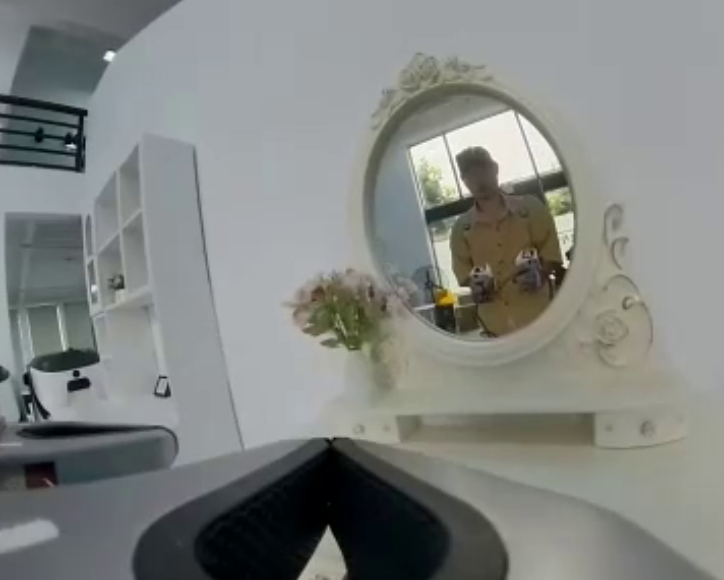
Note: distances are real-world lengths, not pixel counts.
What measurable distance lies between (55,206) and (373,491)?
3.57m

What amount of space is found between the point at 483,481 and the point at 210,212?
4.178 feet

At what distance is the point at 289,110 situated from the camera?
85.5cm

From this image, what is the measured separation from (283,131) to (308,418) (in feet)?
3.00

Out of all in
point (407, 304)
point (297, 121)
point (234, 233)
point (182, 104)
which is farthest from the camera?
point (182, 104)

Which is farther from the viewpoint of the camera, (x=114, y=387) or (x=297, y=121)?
(x=114, y=387)

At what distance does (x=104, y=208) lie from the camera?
1.28 meters

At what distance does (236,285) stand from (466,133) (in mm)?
878

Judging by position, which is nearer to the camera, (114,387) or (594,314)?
(594,314)

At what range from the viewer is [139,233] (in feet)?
3.55

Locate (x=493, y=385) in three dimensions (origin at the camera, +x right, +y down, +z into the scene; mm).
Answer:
(285, 205, 628)

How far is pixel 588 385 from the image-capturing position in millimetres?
502

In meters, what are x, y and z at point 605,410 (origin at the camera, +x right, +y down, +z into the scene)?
(0.396, 0.191, 0.415)

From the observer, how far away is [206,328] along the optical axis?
3.615 feet

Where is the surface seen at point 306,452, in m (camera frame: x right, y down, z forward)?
(-0.018, 0.055, 0.094)

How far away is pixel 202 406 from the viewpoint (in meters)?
1.03

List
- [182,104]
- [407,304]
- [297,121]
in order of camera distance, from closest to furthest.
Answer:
1. [407,304]
2. [297,121]
3. [182,104]

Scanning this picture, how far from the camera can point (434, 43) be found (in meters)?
0.60

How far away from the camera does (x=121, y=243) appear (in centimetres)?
108.4

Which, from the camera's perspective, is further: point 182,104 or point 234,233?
point 182,104

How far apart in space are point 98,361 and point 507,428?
2360 mm

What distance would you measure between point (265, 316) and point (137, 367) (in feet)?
3.30

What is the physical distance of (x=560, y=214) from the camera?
0.55 meters
